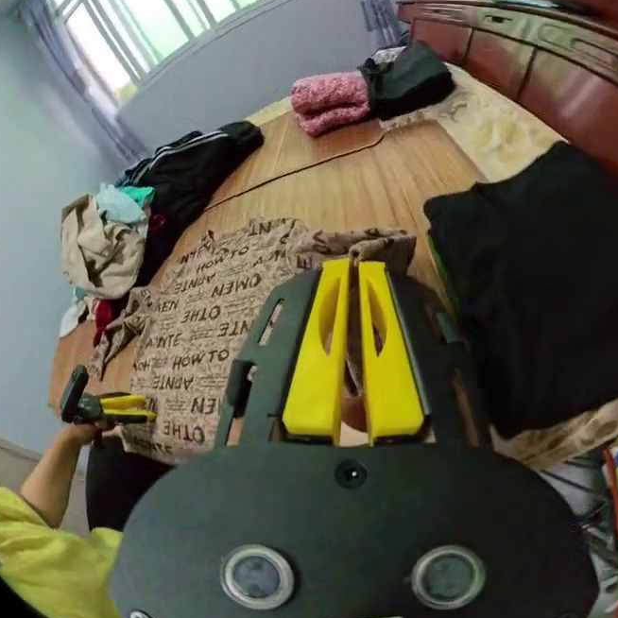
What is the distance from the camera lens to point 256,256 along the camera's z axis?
0.68 m

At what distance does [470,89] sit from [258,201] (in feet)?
2.62

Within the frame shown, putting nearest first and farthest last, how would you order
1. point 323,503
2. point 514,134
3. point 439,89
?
1. point 323,503
2. point 514,134
3. point 439,89

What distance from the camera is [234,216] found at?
84.4 centimetres

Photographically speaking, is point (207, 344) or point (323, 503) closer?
point (323, 503)

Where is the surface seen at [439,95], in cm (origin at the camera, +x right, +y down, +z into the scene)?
(42.0, -71.3, 62.4)

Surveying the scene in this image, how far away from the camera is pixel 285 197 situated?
767 mm

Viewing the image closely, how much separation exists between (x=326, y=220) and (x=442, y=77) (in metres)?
0.64

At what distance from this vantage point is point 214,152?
95.0 centimetres

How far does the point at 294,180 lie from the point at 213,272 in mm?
387

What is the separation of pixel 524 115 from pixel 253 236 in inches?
32.19

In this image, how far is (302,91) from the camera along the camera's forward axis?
2.453ft

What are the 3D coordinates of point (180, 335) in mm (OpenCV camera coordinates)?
(-362, 81, 703)

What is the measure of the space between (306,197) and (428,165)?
359 millimetres

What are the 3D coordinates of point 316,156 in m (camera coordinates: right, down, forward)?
(0.011, -0.521, 0.814)

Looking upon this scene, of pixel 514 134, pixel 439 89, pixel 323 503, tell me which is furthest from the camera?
pixel 439 89

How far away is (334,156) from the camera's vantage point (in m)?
0.77

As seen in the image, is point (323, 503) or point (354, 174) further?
point (354, 174)

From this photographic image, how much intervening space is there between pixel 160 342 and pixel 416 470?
0.83m

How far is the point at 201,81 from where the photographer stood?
4.352ft

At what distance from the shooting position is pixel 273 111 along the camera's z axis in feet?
4.00

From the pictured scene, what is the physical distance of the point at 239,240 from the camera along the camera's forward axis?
761 millimetres

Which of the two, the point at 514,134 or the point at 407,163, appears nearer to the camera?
the point at 514,134
